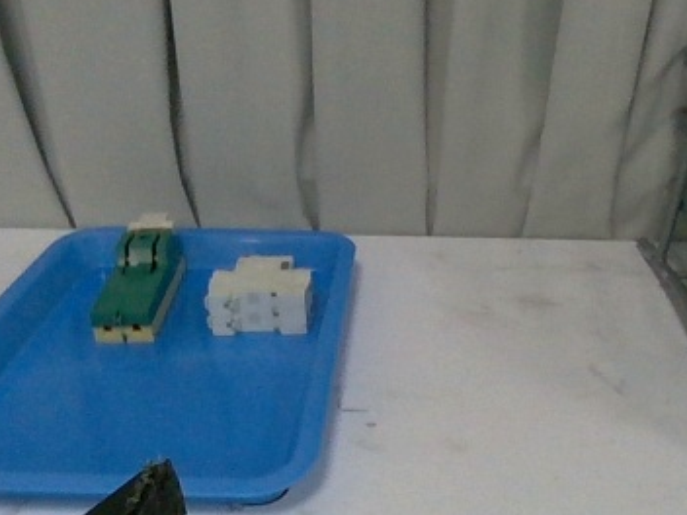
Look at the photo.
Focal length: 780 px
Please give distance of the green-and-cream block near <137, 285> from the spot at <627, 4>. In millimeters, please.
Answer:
446 mm
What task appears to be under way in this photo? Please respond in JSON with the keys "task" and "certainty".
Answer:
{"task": "picking up or placing small components at a tray", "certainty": "moderate"}
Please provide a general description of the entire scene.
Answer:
A shallow blue tray holding two small block-shaped components, one green and cream and the other white, rests on a pale, slightly marked work surface. Pleated light grey curtains hang behind the surface. A dark object, possibly the tip of a gripper, intrudes at the bottom edge of the view.
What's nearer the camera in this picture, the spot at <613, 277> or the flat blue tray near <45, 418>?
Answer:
the flat blue tray near <45, 418>
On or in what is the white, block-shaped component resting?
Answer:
In the blue tray
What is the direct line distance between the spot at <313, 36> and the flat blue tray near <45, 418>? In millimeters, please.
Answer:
357 mm
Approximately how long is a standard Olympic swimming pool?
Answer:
A standard Olympic swimming pool is 50 metres long.
